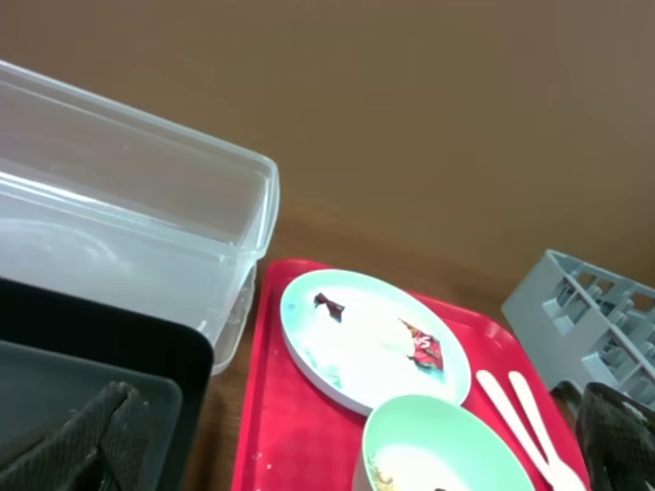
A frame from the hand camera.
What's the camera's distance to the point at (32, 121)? 403 millimetres
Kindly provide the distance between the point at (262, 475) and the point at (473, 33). 522 millimetres
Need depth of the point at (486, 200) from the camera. 645 millimetres
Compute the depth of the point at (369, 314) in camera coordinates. 439 millimetres
